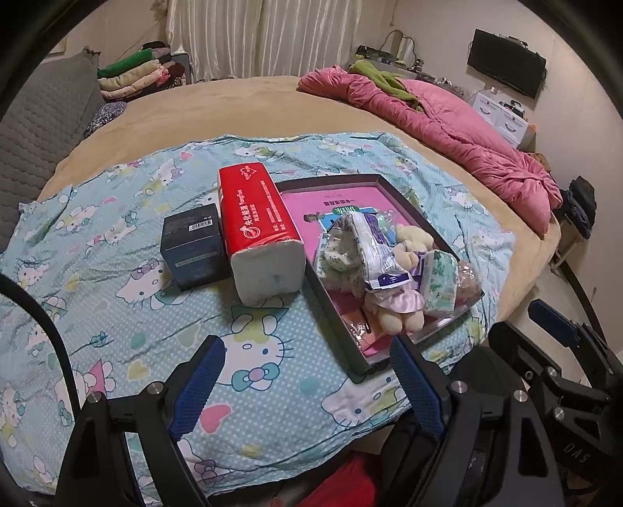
From the camera, point [252, 84] is more distant than point [171, 277] by 75 cm.
From the camera, point [204, 285] is more distant than point [413, 316] by 6 cm.
Seen from the camera, point [146, 311] lies at a depth of 24 cm.
Point [470, 288] has a depth from the camera of 27 cm.
From the viewpoint of this photo, point [354, 330] is 24 cm away.
